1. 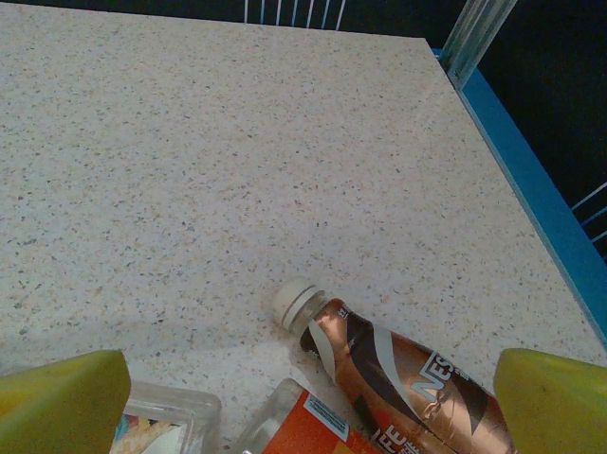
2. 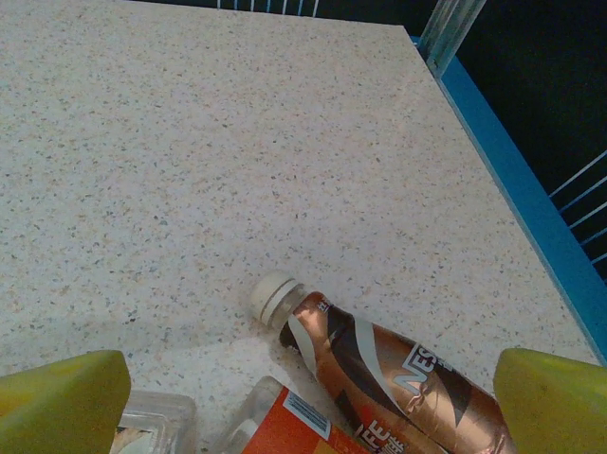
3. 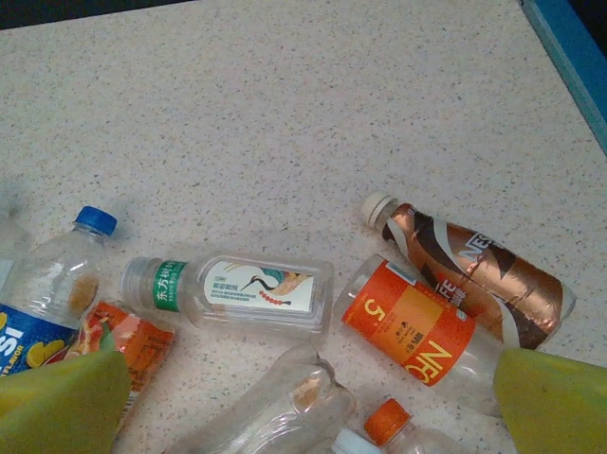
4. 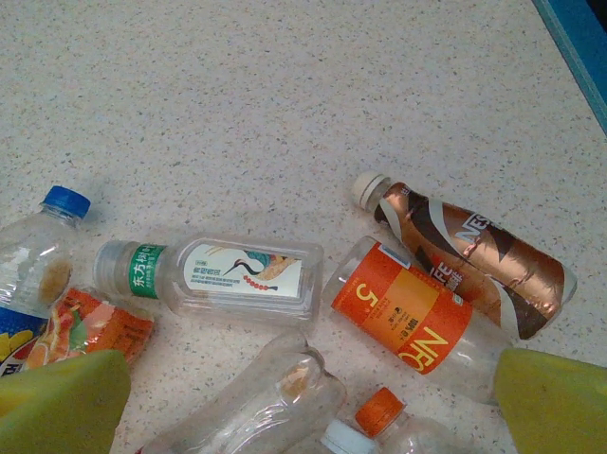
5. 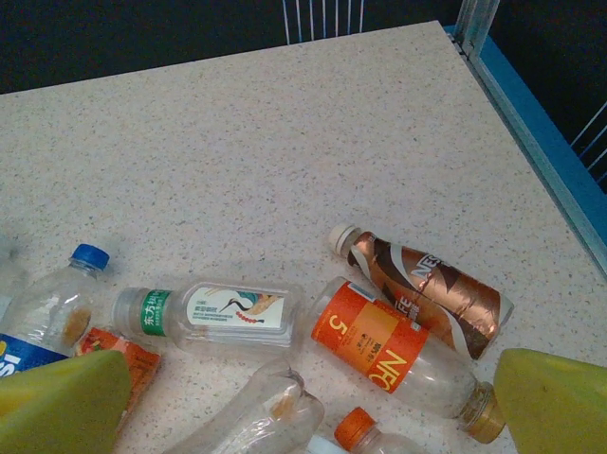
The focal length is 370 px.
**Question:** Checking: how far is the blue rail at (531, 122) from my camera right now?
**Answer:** 474 mm

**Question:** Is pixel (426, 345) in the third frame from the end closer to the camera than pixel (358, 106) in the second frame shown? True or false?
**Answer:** true

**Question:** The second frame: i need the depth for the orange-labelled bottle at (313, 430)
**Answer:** 156 mm

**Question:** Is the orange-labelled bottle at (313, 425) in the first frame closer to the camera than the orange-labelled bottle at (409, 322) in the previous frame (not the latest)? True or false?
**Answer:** true

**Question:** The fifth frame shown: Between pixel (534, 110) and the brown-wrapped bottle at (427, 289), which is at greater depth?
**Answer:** pixel (534, 110)

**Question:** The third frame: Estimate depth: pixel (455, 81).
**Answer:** 399 mm

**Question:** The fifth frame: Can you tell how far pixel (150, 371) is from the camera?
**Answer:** 299 mm

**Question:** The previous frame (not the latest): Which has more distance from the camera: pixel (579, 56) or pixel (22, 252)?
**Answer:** pixel (579, 56)

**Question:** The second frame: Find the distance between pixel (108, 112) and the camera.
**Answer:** 296 mm

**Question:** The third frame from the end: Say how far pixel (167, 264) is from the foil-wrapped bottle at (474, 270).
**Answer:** 226 mm

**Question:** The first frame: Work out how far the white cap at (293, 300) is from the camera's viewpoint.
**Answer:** 217 mm

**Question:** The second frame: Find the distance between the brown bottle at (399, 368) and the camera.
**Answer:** 177 mm

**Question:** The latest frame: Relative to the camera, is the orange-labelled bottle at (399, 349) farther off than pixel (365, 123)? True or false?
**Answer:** false

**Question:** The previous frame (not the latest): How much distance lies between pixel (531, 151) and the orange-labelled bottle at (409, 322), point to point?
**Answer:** 217 mm

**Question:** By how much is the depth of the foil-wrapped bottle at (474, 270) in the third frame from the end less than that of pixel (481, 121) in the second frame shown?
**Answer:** 172 mm

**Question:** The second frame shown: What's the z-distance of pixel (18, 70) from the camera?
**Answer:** 299 mm

